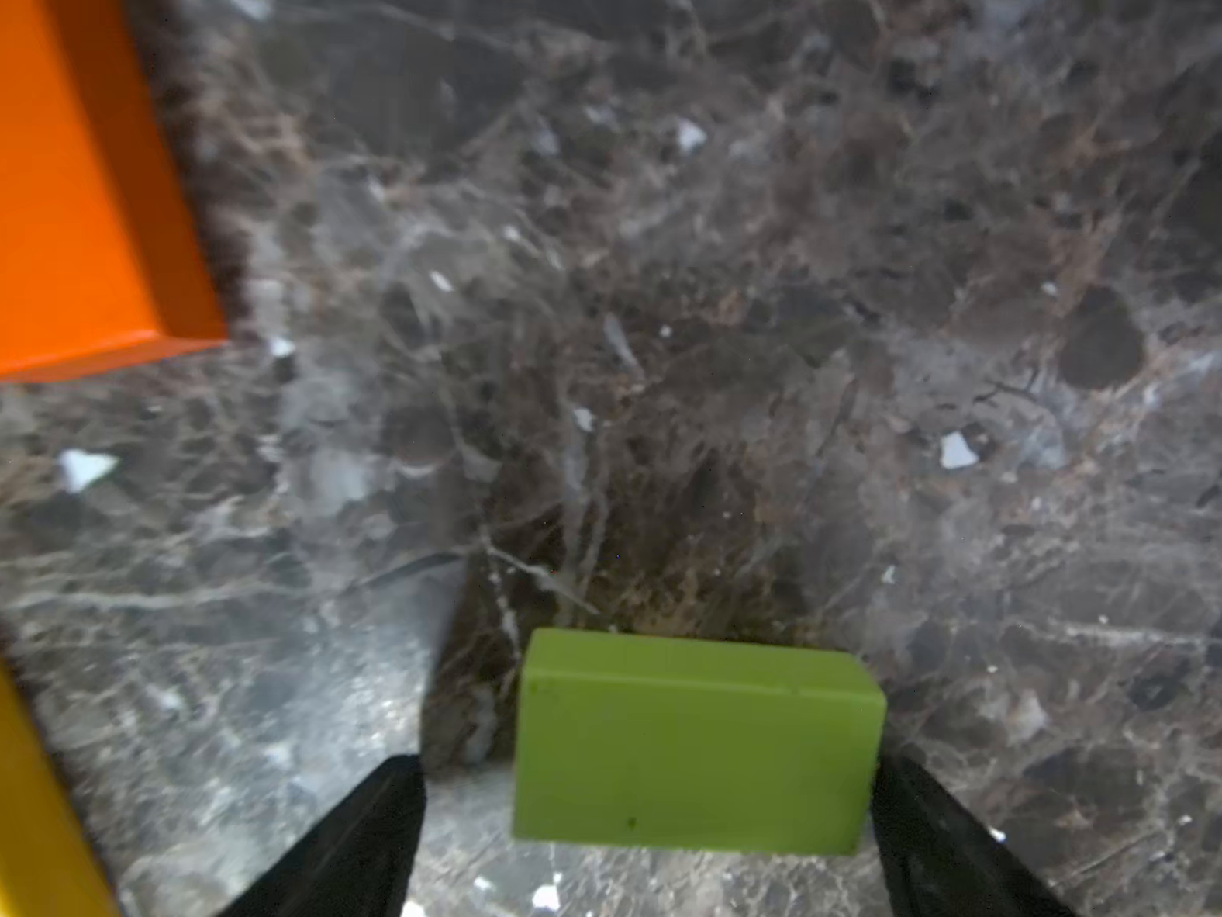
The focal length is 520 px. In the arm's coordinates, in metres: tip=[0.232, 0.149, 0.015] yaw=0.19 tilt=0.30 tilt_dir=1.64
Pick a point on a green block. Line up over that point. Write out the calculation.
Green block: pixel (692, 742)
Going straight down, the gripper lands at: (647, 776)
Gap right in the picture ≈ 0.007 m
Gap up in the picture ≈ 0.015 m
Picture right, in the arm's axes = (cos(yaw), sin(yaw)) = (cos(0.19), sin(0.19)) = (0.982, 0.189)
Picture up, in the arm's axes = (-sin(yaw), cos(yaw)) = (-0.189, 0.982)
Move = gap right * picture right + gap up * picture up = 0.007 * (0.982, 0.189) + 0.015 * (-0.189, 0.982) = (0.004, 0.016) m
Goal = tip + move = (0.232, 0.149) + (0.004, 0.016) = (0.236, 0.165) m
Distance to move = sqrt(0.004^2 + 0.016^2) = 0.016 m
Lined up before moving (within 0.02 m)? 0.016 < 0.02, so yes
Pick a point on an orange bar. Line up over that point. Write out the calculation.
Orange bar: pixel (44, 202)
Going straight down, the gripper lands at: (647, 776)
Gap right in the picture ≈ -0.079 m
Gap up in the picture ≈ 0.087 m
Picture right, in the arm's axes = (cos(yaw), sin(yaw)) = (cos(0.19), sin(0.19)) = (0.982, 0.189)
Picture up, in the arm's axes = (-sin(yaw), cos(yaw)) = (-0.189, 0.982)
Move = gap right * picture right + gap up * picture up = -0.079 * (0.982, 0.189) + 0.087 * (-0.189, 0.982) = (-0.094, 0.071) m
Goal = tip + move = (0.232, 0.149) + (-0.094, 0.071) = (0.138, 0.220) m
Distance to move = sqrt((-0.094)^2 + 0.071^2) = 0.118 m
Lined up before moving (within 0.02 m)? 0.118 >= 0.02, so no
